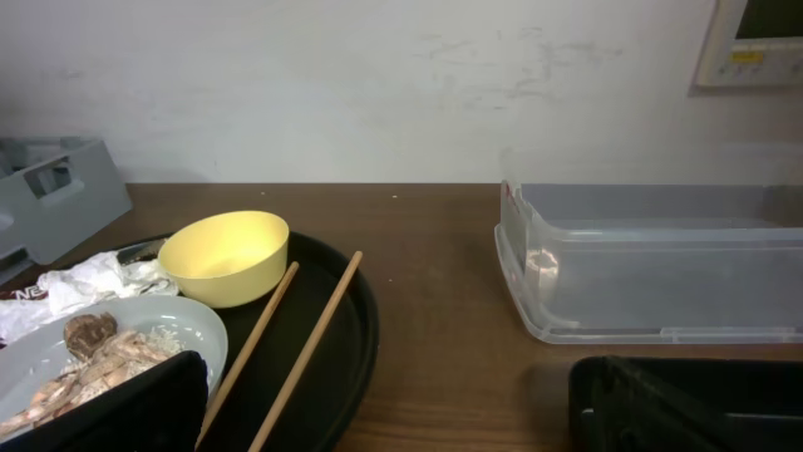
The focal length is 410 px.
Question: How far would the fingers have to move in a straight line to touch the black tray at [319, 412] in centimetres?
Answer: Approx. 21.3 cm.

